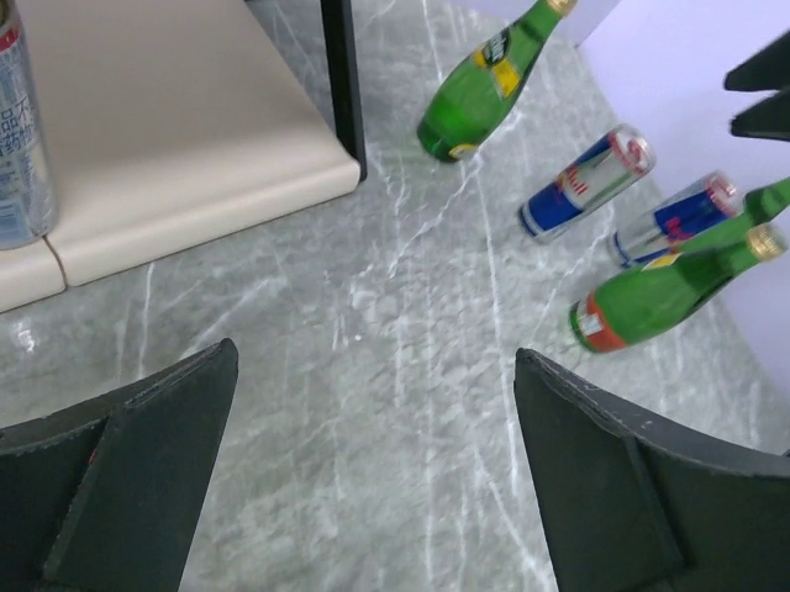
Tell me the gap between the fingertips and the bottle at <478, 93>. Report lengths in centimetres. Use a full sentence. Distance from the claw tips to the bottle at <478, 93> is estimated at 36.3cm.
Does the end effector need a leftward or rightward shift to align with the blue-silver can at <26, 188>? Use a full sentence. To reach the blue-silver can at <26, 188>, the hand has to go left.
Is the slim can at <621, 157> inside 60cm of the manipulator's finger tips? Yes
Give the depth of the blue-silver can at <26, 188> relative to the camera. Report lengths in centimetres. Use a full sentence. The distance between the lens and the blue-silver can at <26, 188> is 22.6cm.
